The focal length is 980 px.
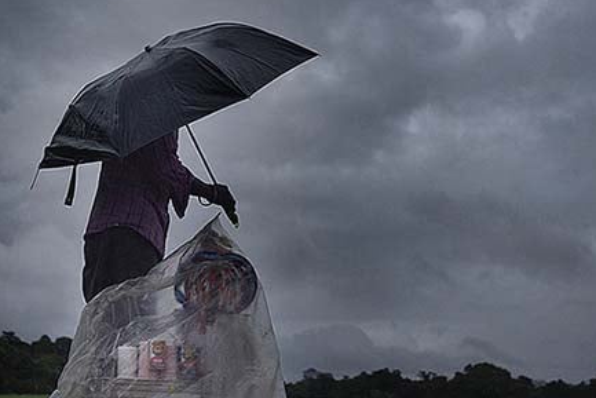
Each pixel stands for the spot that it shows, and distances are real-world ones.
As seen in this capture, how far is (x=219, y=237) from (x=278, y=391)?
0.52 metres

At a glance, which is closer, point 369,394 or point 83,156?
point 83,156

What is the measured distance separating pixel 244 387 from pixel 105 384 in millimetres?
395

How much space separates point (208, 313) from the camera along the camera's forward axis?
2.96m

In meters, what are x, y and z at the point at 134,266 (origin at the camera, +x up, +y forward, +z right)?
(-0.22, 3.27, -0.54)

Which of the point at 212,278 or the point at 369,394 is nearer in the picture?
the point at 212,278

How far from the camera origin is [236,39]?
3402 mm

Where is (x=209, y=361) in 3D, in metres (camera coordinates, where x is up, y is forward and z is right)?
(-0.47, 2.87, -0.26)

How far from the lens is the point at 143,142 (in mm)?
2925

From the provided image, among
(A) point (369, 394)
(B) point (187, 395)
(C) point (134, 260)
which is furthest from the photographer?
(A) point (369, 394)

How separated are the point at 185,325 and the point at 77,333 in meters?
0.37

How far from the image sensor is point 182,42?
134 inches

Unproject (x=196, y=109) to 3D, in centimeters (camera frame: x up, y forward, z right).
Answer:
(28, 305, -31)

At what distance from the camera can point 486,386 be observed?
12.3m

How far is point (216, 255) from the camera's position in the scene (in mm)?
3037

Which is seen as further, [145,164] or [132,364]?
[145,164]

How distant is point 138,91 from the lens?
3088 millimetres

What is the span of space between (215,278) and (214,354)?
246 mm

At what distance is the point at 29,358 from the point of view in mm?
6593

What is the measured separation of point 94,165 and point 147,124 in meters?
1.78

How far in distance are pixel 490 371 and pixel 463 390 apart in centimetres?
48

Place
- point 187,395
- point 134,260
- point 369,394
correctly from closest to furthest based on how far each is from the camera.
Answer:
point 187,395, point 134,260, point 369,394

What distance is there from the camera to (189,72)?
314 centimetres
